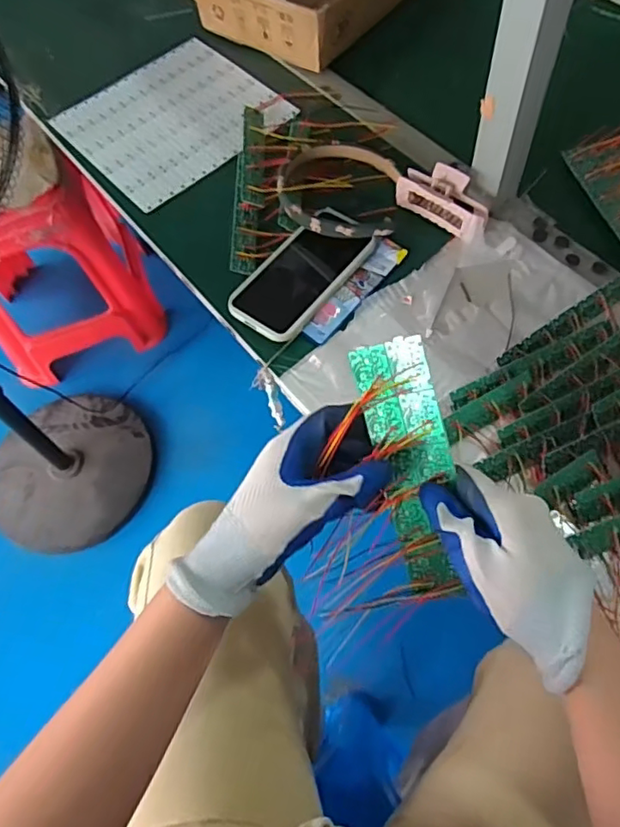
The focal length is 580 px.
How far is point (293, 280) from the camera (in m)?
0.598
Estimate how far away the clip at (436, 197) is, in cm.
62.6
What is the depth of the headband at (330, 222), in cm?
64.5
